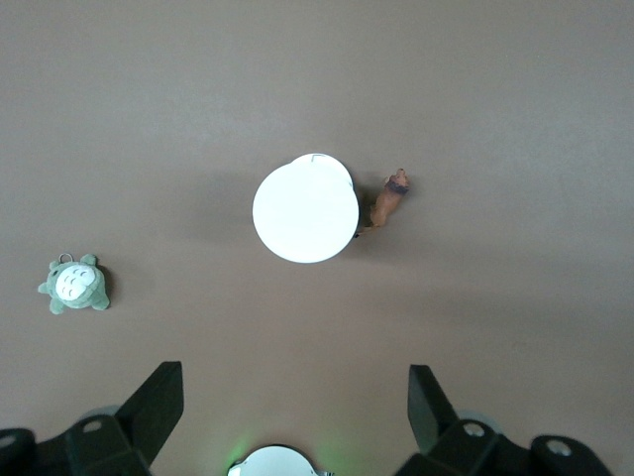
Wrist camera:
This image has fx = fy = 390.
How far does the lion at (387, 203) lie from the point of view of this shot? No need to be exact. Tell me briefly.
58 cm.
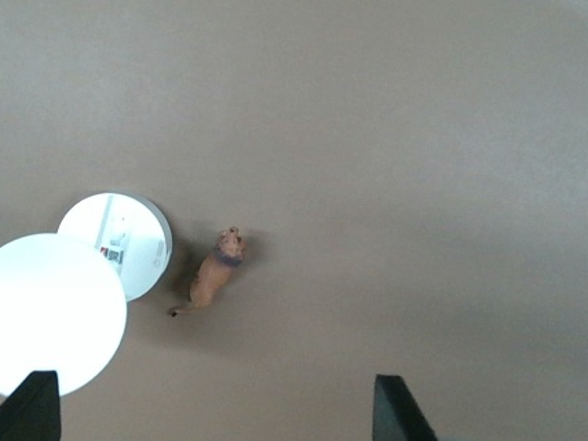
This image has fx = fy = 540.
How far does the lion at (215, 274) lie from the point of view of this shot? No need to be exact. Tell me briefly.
53 cm.
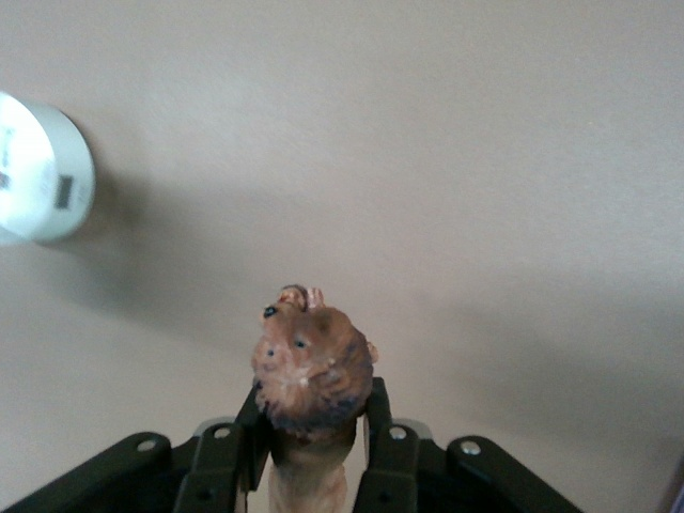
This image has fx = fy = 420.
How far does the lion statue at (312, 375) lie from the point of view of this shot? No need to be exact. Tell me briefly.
10 cm.
